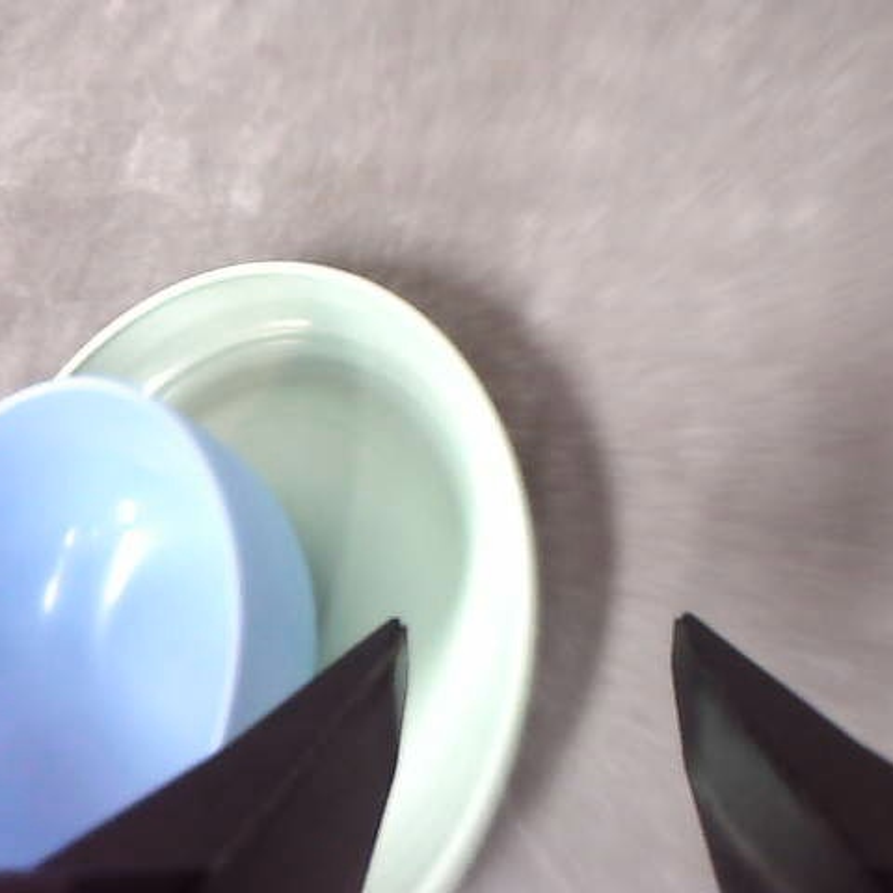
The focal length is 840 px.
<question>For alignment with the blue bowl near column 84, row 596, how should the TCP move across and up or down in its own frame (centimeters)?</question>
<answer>The gripper should go 13.3 cm left and 5.9 cm down.</answer>
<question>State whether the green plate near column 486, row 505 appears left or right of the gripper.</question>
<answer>The green plate near column 486, row 505? left.</answer>
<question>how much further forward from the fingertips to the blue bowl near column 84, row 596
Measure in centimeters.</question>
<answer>11.0 cm or so.</answer>
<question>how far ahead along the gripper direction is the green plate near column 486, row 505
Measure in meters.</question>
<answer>0.084 m ahead.</answer>
